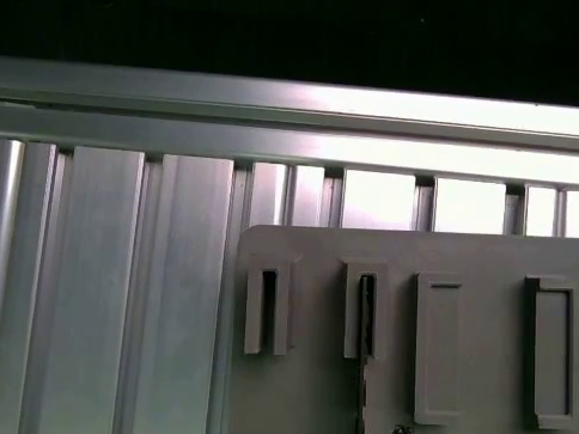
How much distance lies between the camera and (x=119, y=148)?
210 millimetres

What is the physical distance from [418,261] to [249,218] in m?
0.07

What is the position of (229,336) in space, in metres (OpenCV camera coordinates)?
(-0.025, 0.050, 0.197)

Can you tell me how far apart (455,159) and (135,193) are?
0.450 feet

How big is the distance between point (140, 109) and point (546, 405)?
0.21m

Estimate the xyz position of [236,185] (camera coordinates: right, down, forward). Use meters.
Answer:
(-0.022, -0.013, 0.206)

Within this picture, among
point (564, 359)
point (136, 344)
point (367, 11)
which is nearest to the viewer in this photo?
point (564, 359)

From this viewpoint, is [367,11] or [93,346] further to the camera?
[367,11]

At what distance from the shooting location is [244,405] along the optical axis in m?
0.19

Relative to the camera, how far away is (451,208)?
0.20 metres

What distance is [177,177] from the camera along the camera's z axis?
0.678 feet

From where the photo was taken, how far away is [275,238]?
19.6cm

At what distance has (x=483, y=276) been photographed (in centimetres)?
18.9

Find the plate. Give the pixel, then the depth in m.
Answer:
(323,266), 0.194 m

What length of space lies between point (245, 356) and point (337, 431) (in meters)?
0.05

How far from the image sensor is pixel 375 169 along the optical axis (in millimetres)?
203

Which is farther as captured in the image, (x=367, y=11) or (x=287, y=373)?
(x=367, y=11)

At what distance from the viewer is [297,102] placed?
20.6 cm
